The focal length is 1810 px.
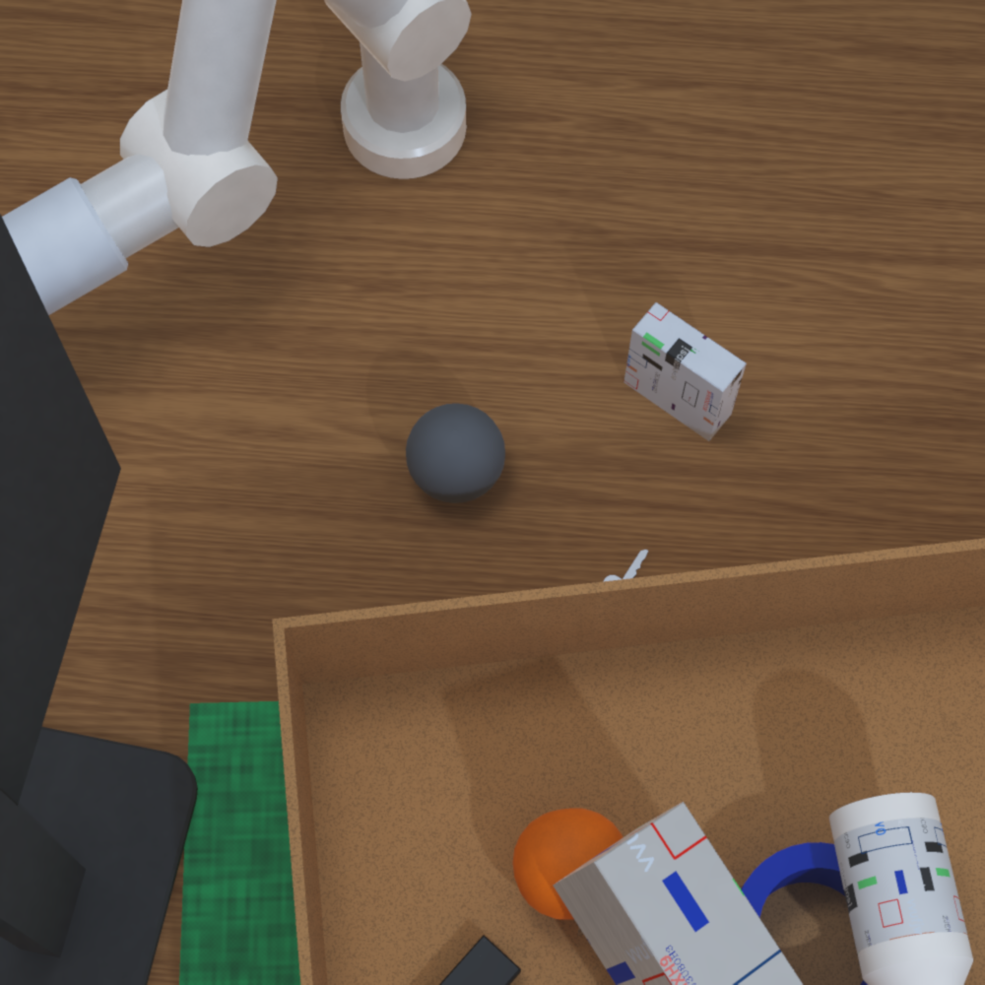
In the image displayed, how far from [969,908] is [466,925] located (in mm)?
313

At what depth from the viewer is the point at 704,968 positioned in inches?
38.83

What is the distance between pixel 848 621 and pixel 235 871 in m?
0.429

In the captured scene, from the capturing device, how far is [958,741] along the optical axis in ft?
3.822

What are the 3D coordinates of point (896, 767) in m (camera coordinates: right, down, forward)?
(0.259, 0.176, 1.158)

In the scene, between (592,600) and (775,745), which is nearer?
(592,600)

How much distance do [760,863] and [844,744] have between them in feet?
0.315

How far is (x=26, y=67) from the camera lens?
1.366 m

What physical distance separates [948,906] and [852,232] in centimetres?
51.4

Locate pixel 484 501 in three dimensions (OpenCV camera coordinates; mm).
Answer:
(-6, 6, 1232)

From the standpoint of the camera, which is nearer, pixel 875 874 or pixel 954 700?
pixel 875 874

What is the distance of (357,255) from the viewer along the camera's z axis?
130.5 centimetres

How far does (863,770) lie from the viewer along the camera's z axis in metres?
1.158

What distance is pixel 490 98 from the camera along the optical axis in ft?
4.450

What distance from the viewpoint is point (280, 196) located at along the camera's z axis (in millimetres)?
1323

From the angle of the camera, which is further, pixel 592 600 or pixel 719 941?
pixel 592 600

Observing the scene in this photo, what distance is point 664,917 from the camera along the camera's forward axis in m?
0.991
